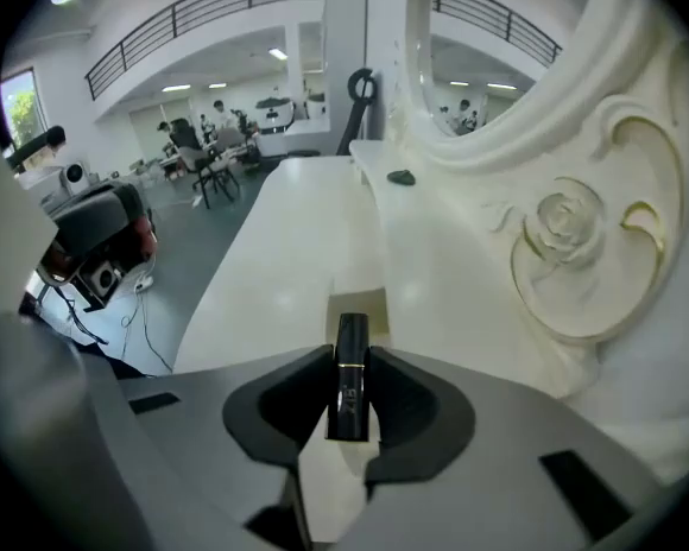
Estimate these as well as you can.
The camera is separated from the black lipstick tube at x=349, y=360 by 104 millimetres.
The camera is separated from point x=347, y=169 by 568 millimetres.
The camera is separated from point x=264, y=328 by 231 millimetres.
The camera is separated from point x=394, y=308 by 158 millimetres.
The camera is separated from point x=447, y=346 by 133 millimetres.
